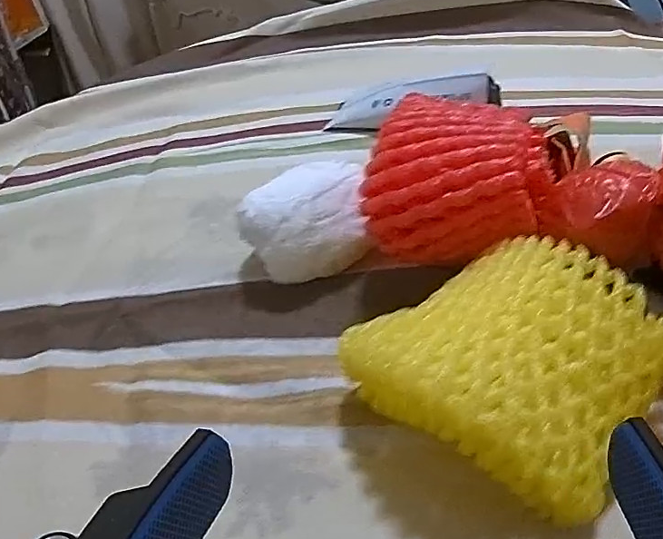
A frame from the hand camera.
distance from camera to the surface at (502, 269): 145 mm
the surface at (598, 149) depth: 242 mm
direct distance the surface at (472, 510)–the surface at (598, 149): 188 mm
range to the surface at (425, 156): 170 mm
